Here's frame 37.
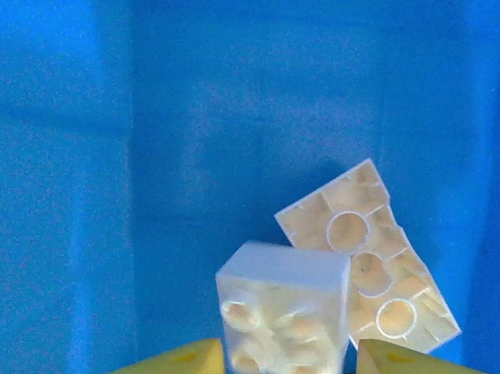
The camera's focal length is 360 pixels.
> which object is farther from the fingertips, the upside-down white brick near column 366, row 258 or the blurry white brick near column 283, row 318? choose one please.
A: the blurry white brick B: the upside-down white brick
B
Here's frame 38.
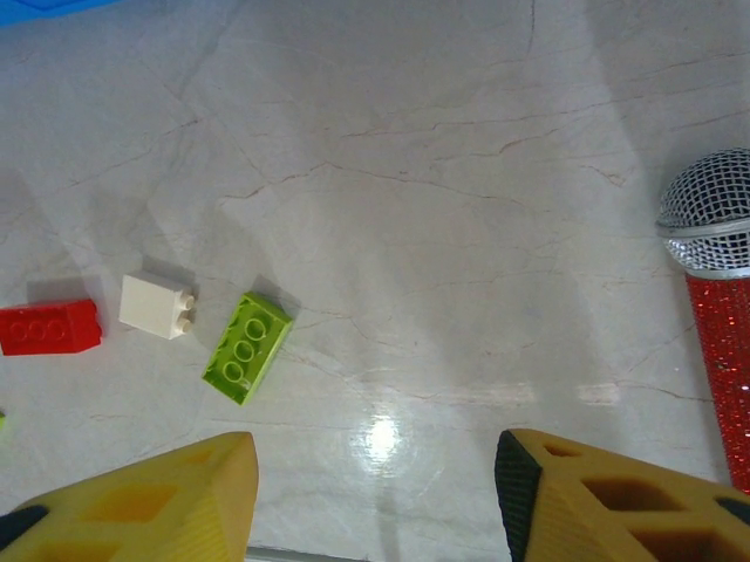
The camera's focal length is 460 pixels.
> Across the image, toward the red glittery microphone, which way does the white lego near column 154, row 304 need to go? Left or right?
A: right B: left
A
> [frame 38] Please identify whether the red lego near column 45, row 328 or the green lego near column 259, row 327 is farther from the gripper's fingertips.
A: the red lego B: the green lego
A
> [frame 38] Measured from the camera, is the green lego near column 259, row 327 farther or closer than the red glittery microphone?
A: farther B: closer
A
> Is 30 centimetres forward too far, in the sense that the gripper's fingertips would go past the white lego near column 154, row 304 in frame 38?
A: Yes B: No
A
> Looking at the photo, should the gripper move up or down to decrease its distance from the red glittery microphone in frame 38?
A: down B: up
B
